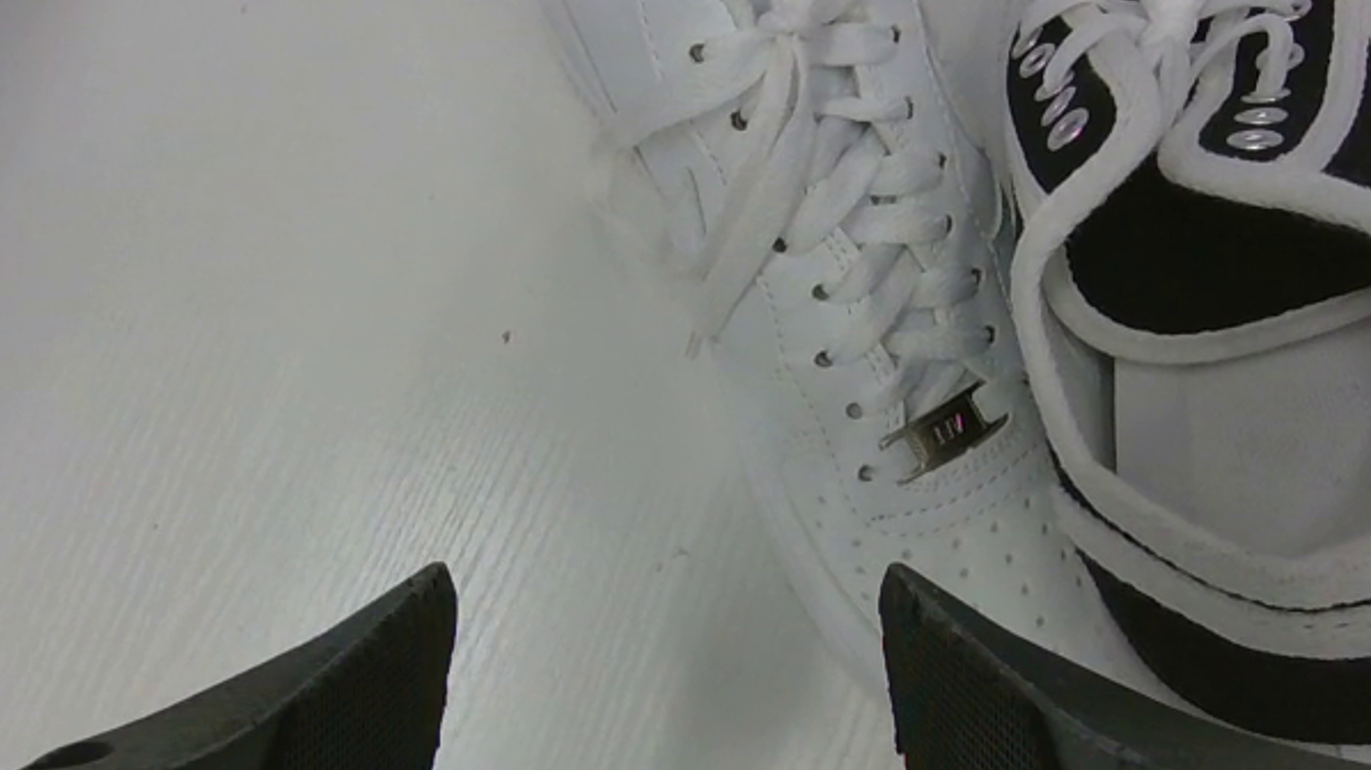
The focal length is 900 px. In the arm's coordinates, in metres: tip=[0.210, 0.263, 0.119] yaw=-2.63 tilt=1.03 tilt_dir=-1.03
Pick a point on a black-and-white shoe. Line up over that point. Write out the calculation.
Black-and-white shoe: at (1230, 372)
Spot straight below the gripper: (686, 599)
Gap right in the image ≈ 0.110 m
Gap up in the image ≈ 0.041 m
Image right, in the arm's axes = (cos(yaw), sin(yaw)) = (cos(-2.63), sin(-2.63)) = (-0.872, -0.490)
Image up, in the arm's axes = (-sin(yaw), cos(yaw)) = (0.490, -0.872)
Move = gap right × image right + gap up × image up = 0.110 × (-0.872, -0.490) + 0.041 × (0.490, -0.872) = (-0.076, -0.090) m
Target = tip + move = (0.210, 0.263) + (-0.076, -0.090) = (0.134, 0.173) m
Length of the move = √((-0.076)² + (-0.090)²) = 0.118 m
Lined up before the move (within 0.02 m)? 0.118 ≥ 0.02, so no
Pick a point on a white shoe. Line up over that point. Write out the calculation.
White shoe: at (840, 211)
Spot straight below the gripper: (686, 599)
Gap right in the image ≈ 0.034 m
Gap up in the image ≈ 0.074 m
Image right, in the arm's axes = (cos(yaw), sin(yaw)) = (cos(-2.63), sin(-2.63)) = (-0.872, -0.490)
Image up, in the arm's axes = (-sin(yaw), cos(yaw)) = (0.490, -0.872)
Move = gap right × image right + gap up × image up = 0.034 × (-0.872, -0.490) + 0.074 × (0.490, -0.872) = (0.007, -0.081) m
Target = tip + move = (0.210, 0.263) + (0.007, -0.081) = (0.217, 0.182) m
Length of the move = √(0.007² + (-0.081)²) = 0.081 m
Lined up before the move (within 0.02 m)? 0.081 ≥ 0.02, so no
